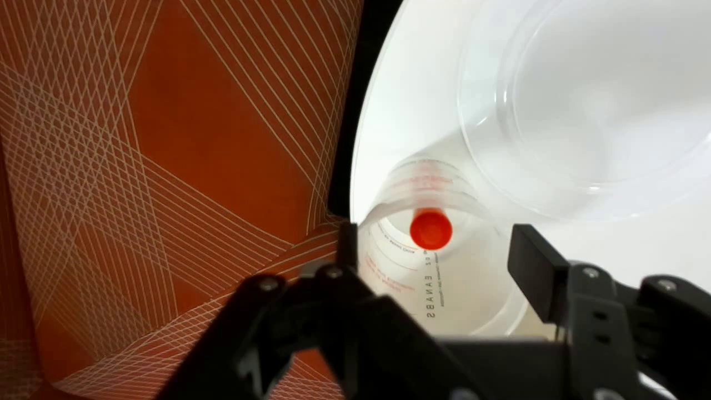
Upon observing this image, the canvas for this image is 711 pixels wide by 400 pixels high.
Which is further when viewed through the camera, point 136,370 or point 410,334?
point 136,370

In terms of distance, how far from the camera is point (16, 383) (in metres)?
0.780

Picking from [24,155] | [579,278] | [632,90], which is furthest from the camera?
[24,155]

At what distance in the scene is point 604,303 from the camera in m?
0.099

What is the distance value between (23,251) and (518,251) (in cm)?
84.2

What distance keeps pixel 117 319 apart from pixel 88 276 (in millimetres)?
97

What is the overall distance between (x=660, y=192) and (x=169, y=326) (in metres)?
0.757

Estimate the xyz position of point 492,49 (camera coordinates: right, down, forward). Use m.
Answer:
(0.082, -0.094, 0.251)

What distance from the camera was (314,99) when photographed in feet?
1.892

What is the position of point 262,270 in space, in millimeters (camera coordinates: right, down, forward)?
(-161, 116, 684)

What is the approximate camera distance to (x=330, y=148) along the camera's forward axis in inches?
24.67

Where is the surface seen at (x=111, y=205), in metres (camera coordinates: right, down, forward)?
(-0.389, 0.005, 0.642)

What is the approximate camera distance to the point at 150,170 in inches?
24.08

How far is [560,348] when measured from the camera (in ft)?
0.303

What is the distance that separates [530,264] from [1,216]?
81.9 cm

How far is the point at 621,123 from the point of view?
10.21 inches

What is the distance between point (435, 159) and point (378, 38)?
1.236 feet

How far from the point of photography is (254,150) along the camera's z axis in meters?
0.595

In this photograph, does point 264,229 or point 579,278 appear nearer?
point 579,278

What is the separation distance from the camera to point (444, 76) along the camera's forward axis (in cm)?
26.2

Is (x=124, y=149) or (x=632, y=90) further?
(x=124, y=149)

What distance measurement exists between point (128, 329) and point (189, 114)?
1.444 ft

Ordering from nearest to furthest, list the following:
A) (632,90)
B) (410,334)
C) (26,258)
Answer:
(410,334) < (632,90) < (26,258)
